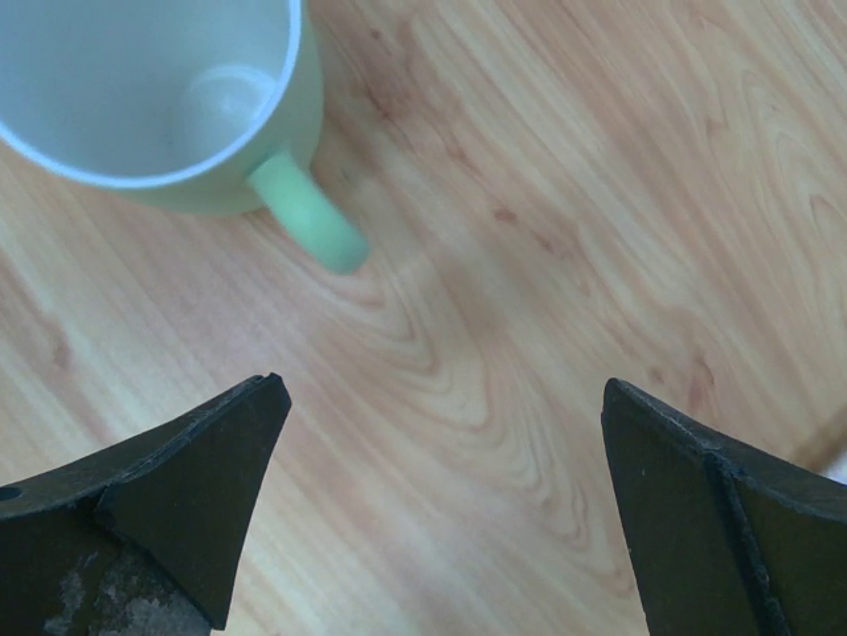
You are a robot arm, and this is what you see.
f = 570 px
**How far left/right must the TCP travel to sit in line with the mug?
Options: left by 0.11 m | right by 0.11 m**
left by 0.11 m

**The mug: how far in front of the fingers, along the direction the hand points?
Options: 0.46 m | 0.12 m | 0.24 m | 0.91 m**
0.12 m

